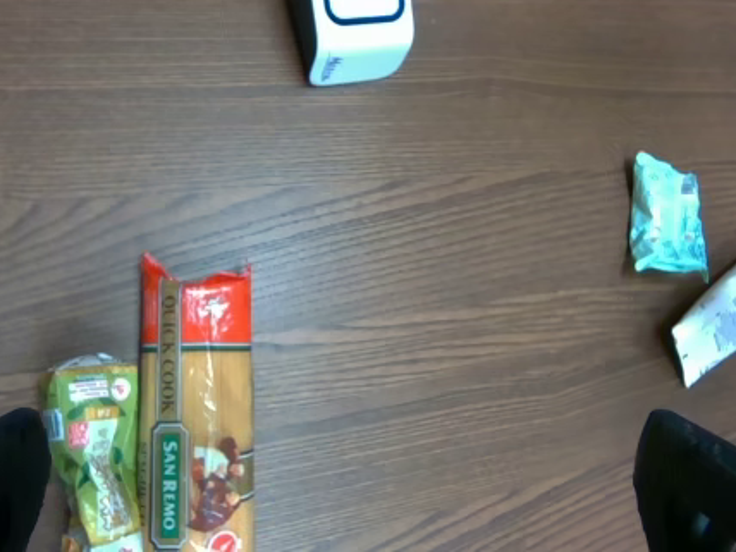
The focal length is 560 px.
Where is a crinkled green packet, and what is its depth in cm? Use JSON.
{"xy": [668, 233], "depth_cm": 56.2}
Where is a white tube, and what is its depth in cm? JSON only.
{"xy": [729, 313], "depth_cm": 55.5}
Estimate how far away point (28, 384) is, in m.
0.388
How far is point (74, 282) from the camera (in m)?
0.410
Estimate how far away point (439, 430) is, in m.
0.472
